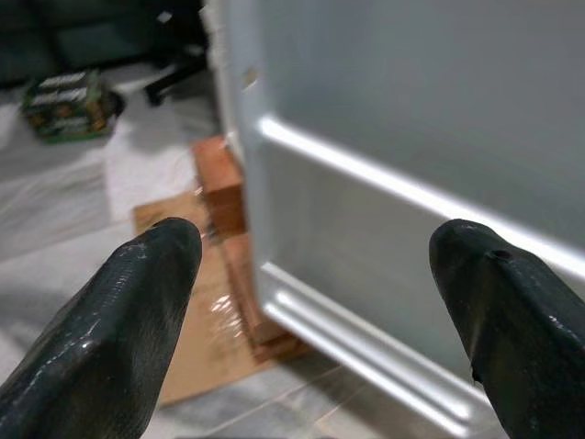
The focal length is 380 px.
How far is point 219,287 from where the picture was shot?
37.31 inches

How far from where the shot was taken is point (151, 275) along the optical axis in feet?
0.233

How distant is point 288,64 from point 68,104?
1.195m

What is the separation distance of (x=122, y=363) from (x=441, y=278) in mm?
76

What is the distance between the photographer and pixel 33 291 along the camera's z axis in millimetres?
942

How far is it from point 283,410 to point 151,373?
0.797 meters

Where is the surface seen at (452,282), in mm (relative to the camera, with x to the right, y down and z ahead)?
(39, 15, 90)

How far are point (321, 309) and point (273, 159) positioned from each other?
25.8 centimetres

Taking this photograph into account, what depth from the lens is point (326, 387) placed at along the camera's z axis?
806 millimetres

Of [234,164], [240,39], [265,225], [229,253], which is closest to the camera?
[240,39]

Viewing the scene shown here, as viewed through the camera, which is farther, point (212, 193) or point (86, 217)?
point (86, 217)

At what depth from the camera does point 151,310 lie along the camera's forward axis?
7.1cm

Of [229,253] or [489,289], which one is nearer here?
[489,289]

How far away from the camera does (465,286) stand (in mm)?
84

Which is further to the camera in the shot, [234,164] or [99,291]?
[234,164]

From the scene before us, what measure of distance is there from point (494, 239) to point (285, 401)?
805 millimetres

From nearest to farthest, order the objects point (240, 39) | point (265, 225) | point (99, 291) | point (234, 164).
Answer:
point (99, 291), point (240, 39), point (265, 225), point (234, 164)

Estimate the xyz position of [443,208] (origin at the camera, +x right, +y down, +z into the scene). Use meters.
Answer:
(0.116, -0.009, 0.285)

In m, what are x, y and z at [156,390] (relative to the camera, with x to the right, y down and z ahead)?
(-0.028, 0.036, 0.078)

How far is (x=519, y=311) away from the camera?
2.56 inches

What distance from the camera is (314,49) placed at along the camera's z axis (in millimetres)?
318

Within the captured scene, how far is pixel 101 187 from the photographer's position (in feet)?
3.874

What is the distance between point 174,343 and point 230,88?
26.1 cm
